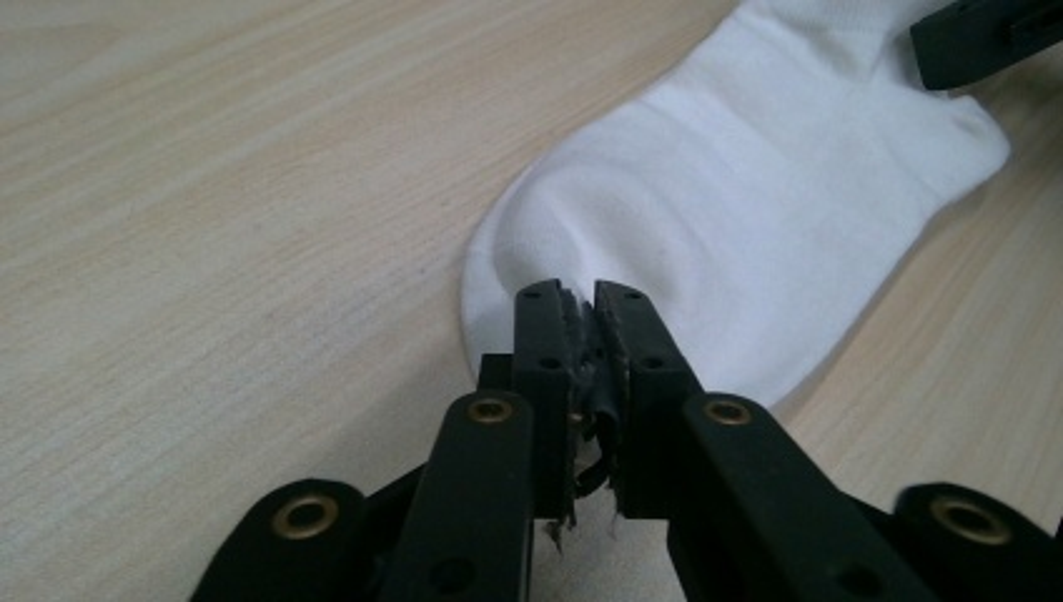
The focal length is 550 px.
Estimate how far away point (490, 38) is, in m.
0.162
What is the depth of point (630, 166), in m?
0.135
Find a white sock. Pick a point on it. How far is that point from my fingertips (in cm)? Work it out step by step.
Where the fingertips would meet: pixel (578, 337), depth ≈ 11.4 cm
White sock: pixel (743, 196), depth ≈ 14.8 cm
Forward = object depth - fingertip depth = 14.8 - 11.4 = 3.4 cm
Right of the fingertips ≈ 4.8 cm
Down from the fingertips ≈ -3.6 cm
Distance = sqrt(forward^2 + right^2 + down^2) = sqrt(3.4^2 + 4.8^2 + (-3.6)^2) = 6.9 cm
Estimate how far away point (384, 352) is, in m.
0.113
